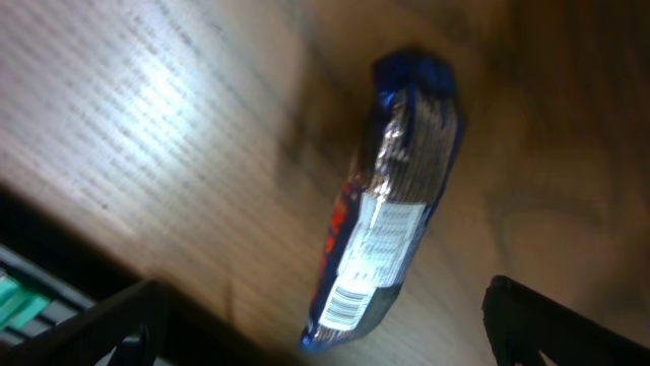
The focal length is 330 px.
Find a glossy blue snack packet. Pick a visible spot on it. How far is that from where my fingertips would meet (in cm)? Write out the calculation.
Where the fingertips would meet: at (321, 302), depth ~ 9.5 cm
Glossy blue snack packet: at (393, 186), depth ~ 11.4 cm
Forward = object depth - fingertip depth = 11.4 - 9.5 = 1.9 cm
Right of the fingertips ~ 2.5 cm
Down from the fingertips ~ -3.3 cm
Straight-line distance = sqrt(forward**2 + right**2 + down**2) = sqrt(1.9**2 + 2.5**2 + (-3.3)**2) = 4.6 cm
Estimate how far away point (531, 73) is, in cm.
12.4
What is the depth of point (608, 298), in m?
0.18
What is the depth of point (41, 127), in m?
0.13
